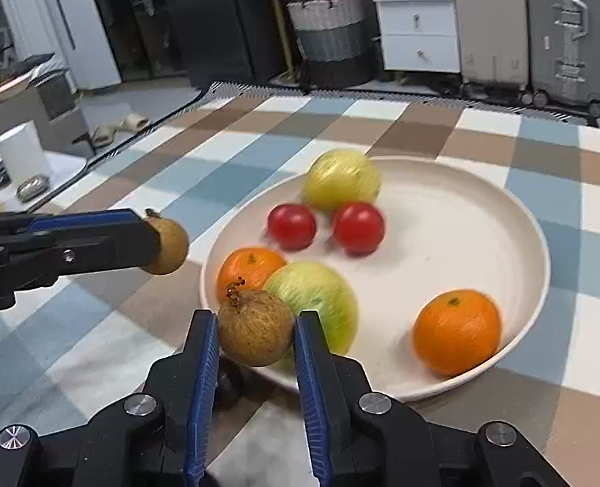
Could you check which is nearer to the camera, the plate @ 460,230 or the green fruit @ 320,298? the green fruit
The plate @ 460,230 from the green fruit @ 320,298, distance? 13.9 centimetres
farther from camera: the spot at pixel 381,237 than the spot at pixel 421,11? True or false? false
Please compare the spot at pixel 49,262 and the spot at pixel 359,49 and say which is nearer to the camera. the spot at pixel 49,262
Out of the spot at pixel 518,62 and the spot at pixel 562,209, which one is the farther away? the spot at pixel 518,62
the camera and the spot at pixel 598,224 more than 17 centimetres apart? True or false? true
